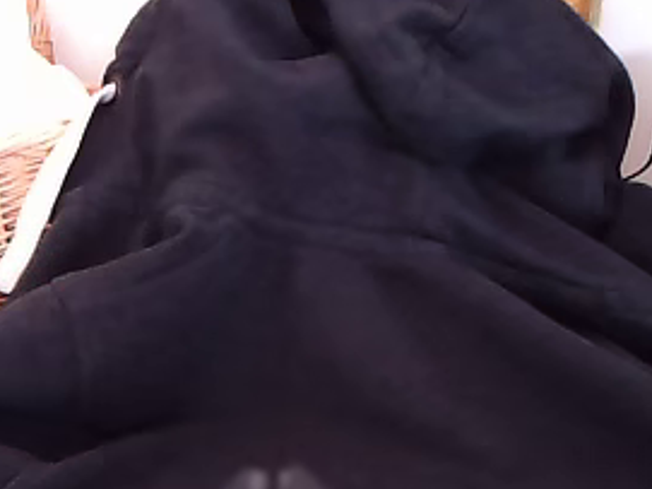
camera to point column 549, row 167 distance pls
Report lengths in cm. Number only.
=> 59.5
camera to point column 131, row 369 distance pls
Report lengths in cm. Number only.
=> 47.2
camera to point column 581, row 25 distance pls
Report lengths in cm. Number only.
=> 60.6
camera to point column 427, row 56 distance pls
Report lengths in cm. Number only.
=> 56.1
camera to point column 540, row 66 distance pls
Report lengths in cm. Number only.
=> 58.9
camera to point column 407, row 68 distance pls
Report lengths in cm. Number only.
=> 55.3
